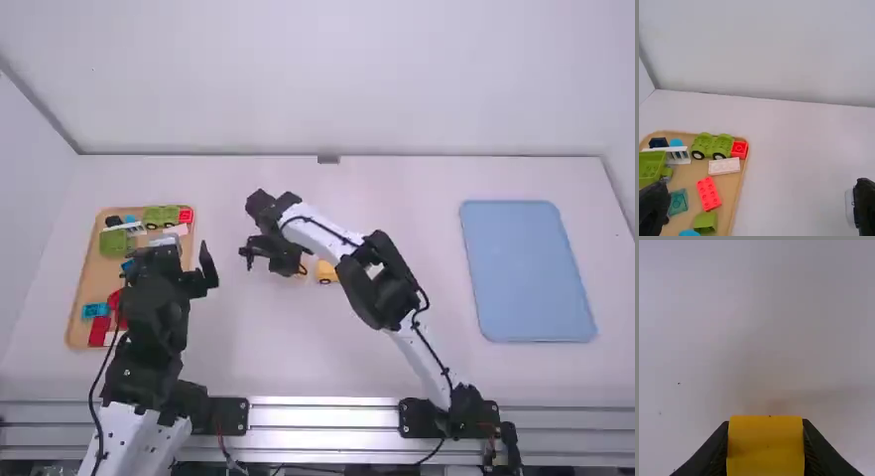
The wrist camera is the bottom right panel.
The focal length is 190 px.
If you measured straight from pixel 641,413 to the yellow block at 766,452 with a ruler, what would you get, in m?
Roughly 0.088 m in a straight line.

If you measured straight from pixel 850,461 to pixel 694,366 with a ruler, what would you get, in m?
Roughly 0.114 m in a straight line.

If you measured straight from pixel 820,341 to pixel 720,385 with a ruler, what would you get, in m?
Roughly 0.059 m in a straight line.

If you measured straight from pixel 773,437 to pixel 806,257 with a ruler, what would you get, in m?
Roughly 0.077 m in a straight line.

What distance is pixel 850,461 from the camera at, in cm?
It's roughly 12.0 cm from the lens.

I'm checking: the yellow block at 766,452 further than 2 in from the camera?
yes

